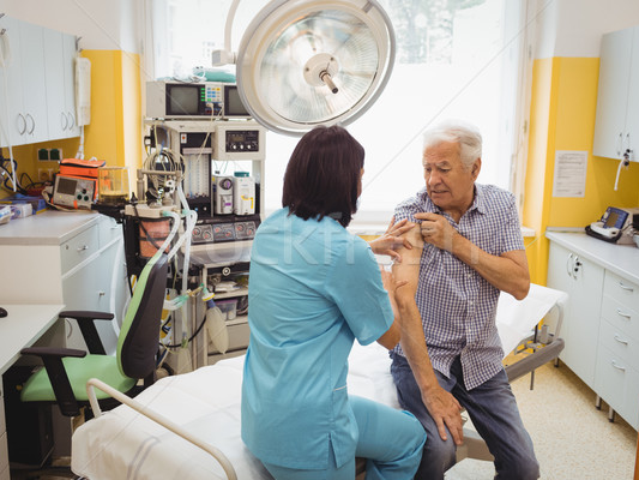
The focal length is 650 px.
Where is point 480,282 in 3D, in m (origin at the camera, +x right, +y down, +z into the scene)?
(0.47, 0.12, 1.90)

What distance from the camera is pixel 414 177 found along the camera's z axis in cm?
409

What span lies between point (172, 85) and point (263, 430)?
1.97 metres

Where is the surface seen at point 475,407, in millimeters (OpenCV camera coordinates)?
(449, 482, 1868)

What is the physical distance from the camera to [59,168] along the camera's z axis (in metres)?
3.58

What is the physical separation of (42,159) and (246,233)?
52.0 inches

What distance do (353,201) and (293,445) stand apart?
22.5 inches

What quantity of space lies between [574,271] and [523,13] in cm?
156

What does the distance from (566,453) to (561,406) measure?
496 mm

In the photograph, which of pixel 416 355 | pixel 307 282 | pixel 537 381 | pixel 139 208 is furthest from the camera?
pixel 537 381

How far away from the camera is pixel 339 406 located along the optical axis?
4.75ft

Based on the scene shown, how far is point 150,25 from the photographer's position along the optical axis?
3688mm

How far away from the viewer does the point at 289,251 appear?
1425 millimetres

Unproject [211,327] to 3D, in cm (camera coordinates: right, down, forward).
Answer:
(-50, 40, 299)

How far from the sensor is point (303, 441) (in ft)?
4.65

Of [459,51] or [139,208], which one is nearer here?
[139,208]

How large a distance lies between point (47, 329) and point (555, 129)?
2876 mm

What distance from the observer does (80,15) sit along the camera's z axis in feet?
11.4

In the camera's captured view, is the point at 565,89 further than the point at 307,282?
Yes

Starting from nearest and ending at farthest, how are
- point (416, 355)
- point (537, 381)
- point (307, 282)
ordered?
point (307, 282) → point (416, 355) → point (537, 381)

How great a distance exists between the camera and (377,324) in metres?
1.48

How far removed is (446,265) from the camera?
187cm
